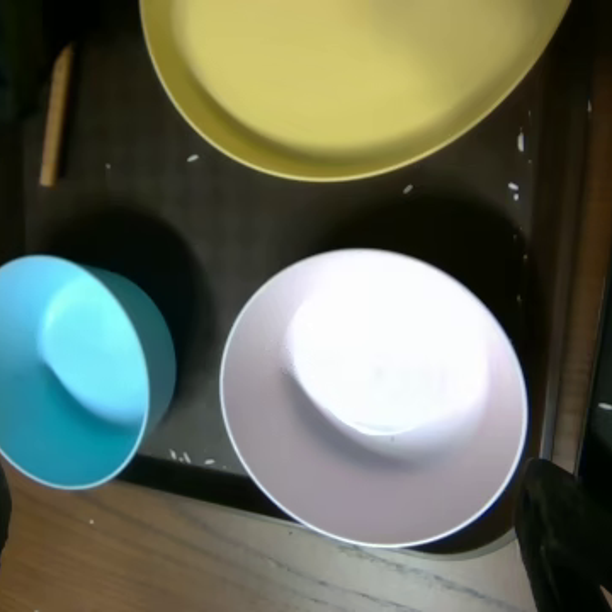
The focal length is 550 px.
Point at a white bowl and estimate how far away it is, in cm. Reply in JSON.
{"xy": [374, 402], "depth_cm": 25.6}
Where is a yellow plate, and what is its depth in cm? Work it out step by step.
Location: (330, 87)
Edge pixels: (167, 90), (510, 90)
Apparent span = 510 - 167 = 343 px
Real span ≈ 14.9 cm
Distance from the camera = focal length * real span / apparent span = 550 * 14.9 / 343 = 23.9 cm
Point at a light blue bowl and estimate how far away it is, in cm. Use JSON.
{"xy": [68, 362], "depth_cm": 32.7}
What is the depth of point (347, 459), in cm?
25.6
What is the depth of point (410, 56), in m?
0.23
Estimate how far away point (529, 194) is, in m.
0.22
